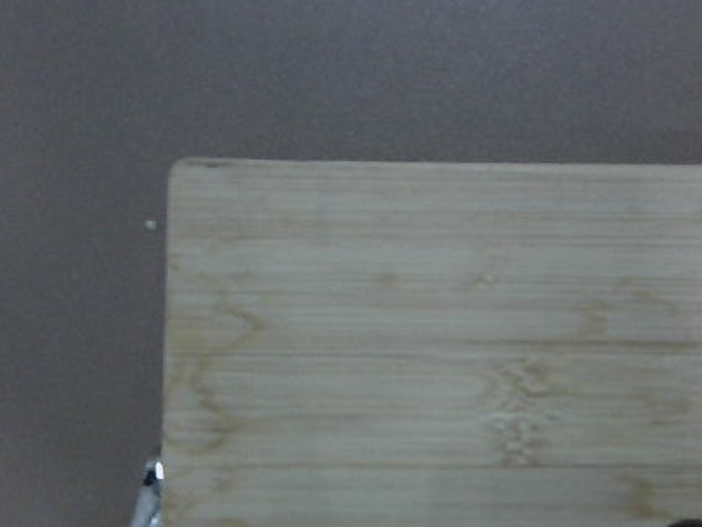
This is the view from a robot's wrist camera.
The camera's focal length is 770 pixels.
- need distance the spot at pixel 583,443 to the spot at pixel 138,368
Use cm. Don't use digits.
- ten centimetres
- need distance the spot at pixel 153,240 to the spot at pixel 205,301
Use cm. Don't use digits.
- three centimetres
- need distance the spot at pixel 556,263 to the spot at pixel 336,93
Use cm. Don't use digits.
- seven centimetres
- Checking: how far is the spot at pixel 276,128 from my camera right now? Use cm. Don't use digits.
- eighteen centimetres
- Which one is closer up, the spot at pixel 153,240 or the spot at pixel 583,443?
- the spot at pixel 583,443
- Depth reading at the spot at pixel 336,93? Use cm. Don't use digits.
- eighteen centimetres
- At what distance from the camera does the spot at pixel 556,263 appear? Use cm. Don't use digits.
- sixteen centimetres
